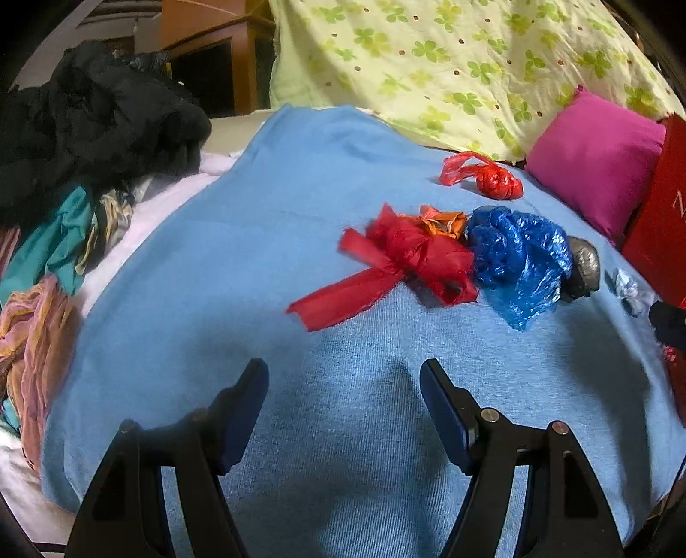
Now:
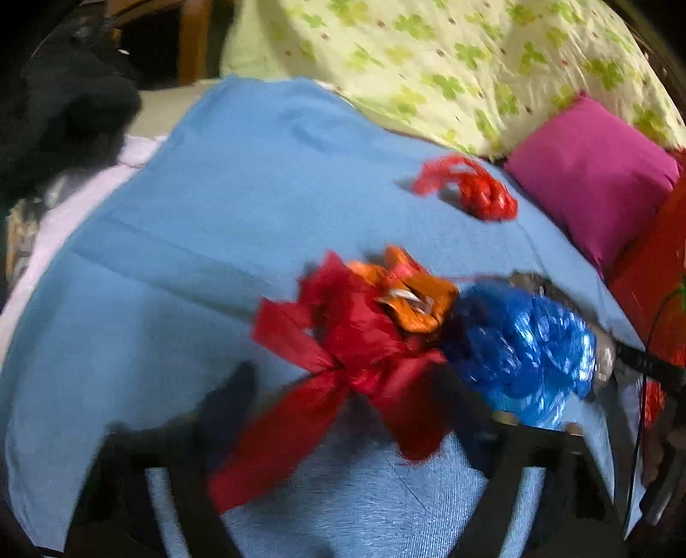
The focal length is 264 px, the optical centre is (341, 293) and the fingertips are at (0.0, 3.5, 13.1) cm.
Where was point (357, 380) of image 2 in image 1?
[409, 258]
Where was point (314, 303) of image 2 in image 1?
[377, 230]
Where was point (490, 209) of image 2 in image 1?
[498, 188]
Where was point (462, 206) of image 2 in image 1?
[479, 190]
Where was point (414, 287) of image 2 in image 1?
[439, 219]
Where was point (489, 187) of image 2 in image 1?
[496, 172]
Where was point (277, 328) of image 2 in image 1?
[355, 241]
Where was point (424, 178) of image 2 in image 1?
[447, 172]
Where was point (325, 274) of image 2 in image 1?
[382, 218]
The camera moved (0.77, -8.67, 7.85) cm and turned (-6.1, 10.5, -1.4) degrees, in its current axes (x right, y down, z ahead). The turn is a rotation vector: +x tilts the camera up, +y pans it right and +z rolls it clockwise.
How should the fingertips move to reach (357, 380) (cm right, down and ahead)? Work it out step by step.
In image 1: (409, 258)
Lens distortion: small
Corrected for the turn = (409, 258) rotated by (6.1, -10.5, 1.4) degrees = (361, 231)
Shift in y = 231 - 380 = -149 px
Pixels from centre = 231 - 293 = -62 px
Depth = (focal length * move down - pixels from centre * move ahead) / shift = (264 * (-8.67) - (-62) * 7.85) / (-149) = (-2288.88 - (-486.7)) / (-149) = -1802.18 / (-149) = 12.1 cm
Right of the camera = (x - centre x) * depth / focal length = (357 - 341) * 12.1 / 264 = 0.7 cm
Down from the camera = (y - centre y) * depth / focal length = (380 - 293) * 12.1 / 264 = 4.0 cm
Offset = (right, down, depth) - fingertips = (0.7, 4.0, 12.1) - (0.0, 3.5, 13.1) = (0.7, 0.5, -1.0) cm
Between the fingers? yes
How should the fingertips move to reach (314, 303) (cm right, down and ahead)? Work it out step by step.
In image 1: (377, 230)
Lens distortion: small
Corrected for the turn = (377, 230) rotated by (6.1, -10.5, 1.4) degrees = (331, 200)
Shift in y = 200 - 303 = -103 px
Pixels from centre = 200 - 293 = -93 px
Depth = (focal length * move down - pixels from centre * move ahead) / shift = (264 * (-8.67) - (-93) * 7.85) / (-103) = (-2288.88 - (-730.05)) / (-103) = -1558.83 / (-103) = 15.1 cm
Right of the camera = (x - centre x) * depth / focal length = (314 - 341) * 15.1 / 264 = -1.5 cm
Down from the camera = (y - centre y) * depth / focal length = (303 - 293) * 15.1 / 264 = 0.6 cm
Offset = (right, down, depth) - fingertips = (-1.5, 0.6, 15.1) - (0.0, 3.5, 13.1) = (-1.5, -2.9, 2.0) cm
Between the fingers? no
